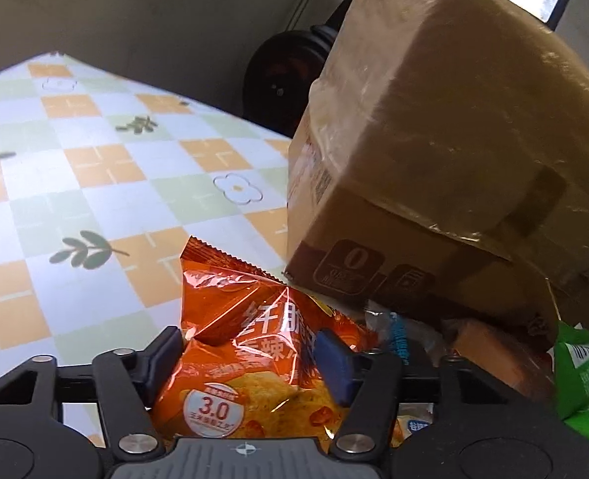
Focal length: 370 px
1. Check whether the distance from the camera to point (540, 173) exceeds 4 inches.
Yes.
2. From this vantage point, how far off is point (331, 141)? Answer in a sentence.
Relative to the camera, point (331, 141) sits at a depth of 8.6 inches.
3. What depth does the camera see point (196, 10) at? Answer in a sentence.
Looking through the camera, point (196, 10) is about 39.5 inches away.
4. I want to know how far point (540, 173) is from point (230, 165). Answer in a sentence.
The distance of point (540, 173) from point (230, 165) is about 10.1 inches.
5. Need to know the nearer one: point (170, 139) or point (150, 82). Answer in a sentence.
Between point (170, 139) and point (150, 82), the one that comes first in depth is point (170, 139).
